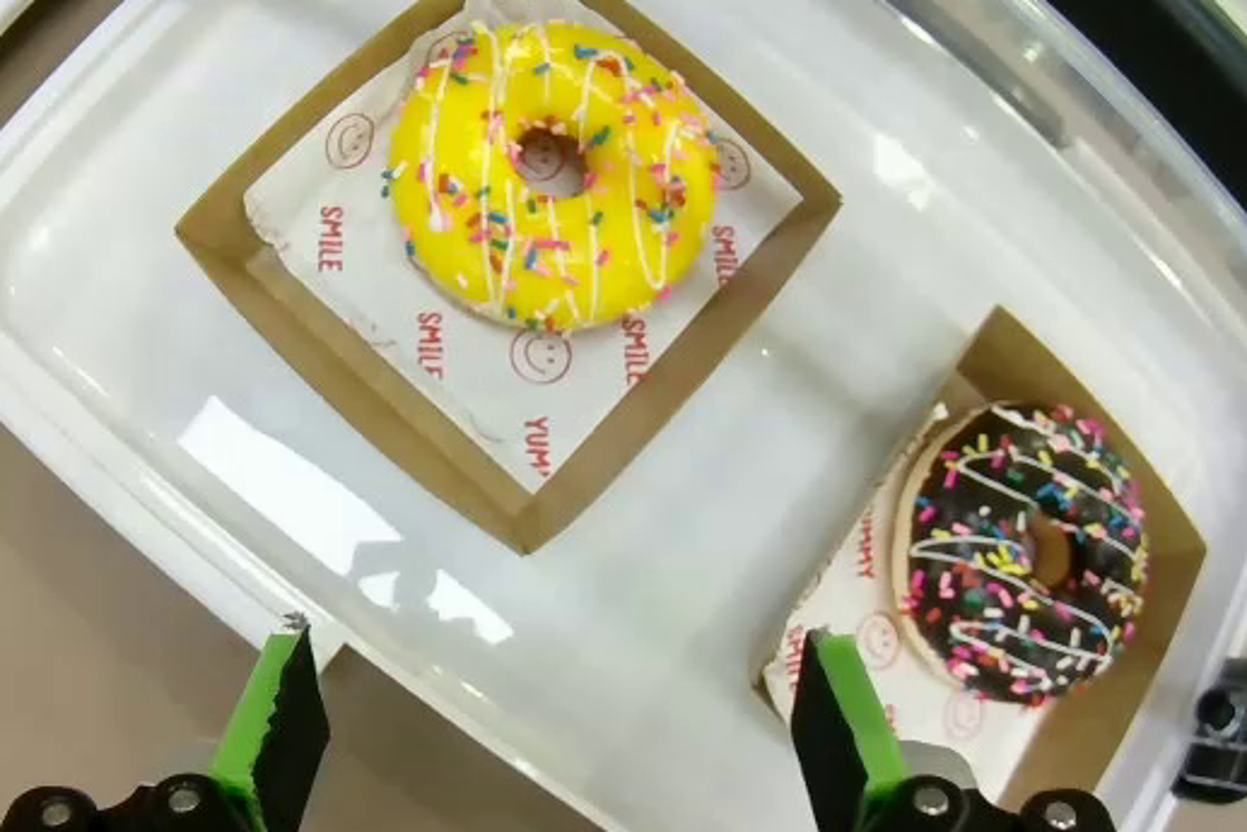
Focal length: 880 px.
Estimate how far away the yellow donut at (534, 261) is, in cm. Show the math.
Real size: about 8.9 cm
Edge pixels: (399, 125), (706, 228)
Size in the image = sqrt((706 - 399)^2 + (228 - 125)^2) = 324 px
Depth = focal length * real size / size in the image = 880 * 8.9 / 324 = 24.2 cm
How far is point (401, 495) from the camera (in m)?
0.24
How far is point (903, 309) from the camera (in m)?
0.27
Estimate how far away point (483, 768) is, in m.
0.24
